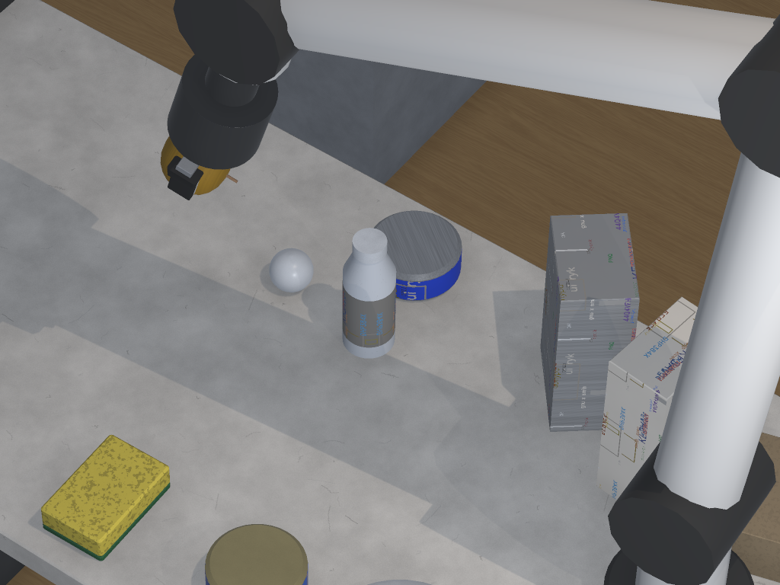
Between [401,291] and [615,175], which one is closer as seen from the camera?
[401,291]

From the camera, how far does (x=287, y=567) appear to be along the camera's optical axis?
260.2cm

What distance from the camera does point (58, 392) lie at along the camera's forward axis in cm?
276.5

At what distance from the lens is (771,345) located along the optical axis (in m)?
2.289

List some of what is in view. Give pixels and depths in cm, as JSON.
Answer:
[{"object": "can", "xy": [422, 254], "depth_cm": 283.0}, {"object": "bottle", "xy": [369, 296], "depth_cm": 273.2}]

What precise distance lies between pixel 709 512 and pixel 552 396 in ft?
0.964

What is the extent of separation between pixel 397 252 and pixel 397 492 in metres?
0.245

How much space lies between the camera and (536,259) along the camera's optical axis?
4003mm

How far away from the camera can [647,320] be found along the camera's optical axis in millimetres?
3939

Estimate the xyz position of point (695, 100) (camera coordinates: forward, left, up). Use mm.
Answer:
(2135, -206, 130)

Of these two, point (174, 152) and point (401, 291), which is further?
point (401, 291)

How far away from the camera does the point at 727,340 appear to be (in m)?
2.288

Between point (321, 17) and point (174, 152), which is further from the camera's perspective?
point (174, 152)

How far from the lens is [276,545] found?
261.6cm

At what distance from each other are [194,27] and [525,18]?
0.940ft

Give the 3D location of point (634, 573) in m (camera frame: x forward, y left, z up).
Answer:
(2.602, -0.201, -0.231)

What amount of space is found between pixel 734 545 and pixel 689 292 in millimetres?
1364

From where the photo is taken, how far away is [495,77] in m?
2.236
